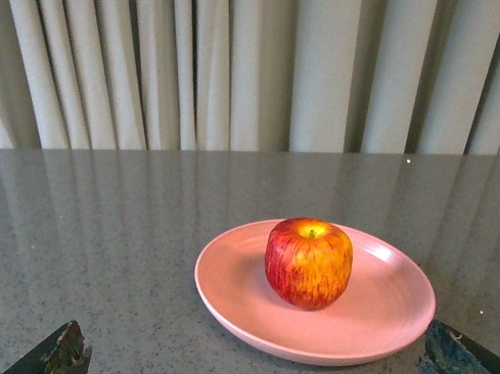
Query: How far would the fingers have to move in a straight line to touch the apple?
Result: 214 mm
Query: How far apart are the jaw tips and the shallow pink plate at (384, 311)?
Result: 272 mm
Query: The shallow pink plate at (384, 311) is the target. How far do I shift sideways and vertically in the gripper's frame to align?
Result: right by 135 mm and down by 148 mm
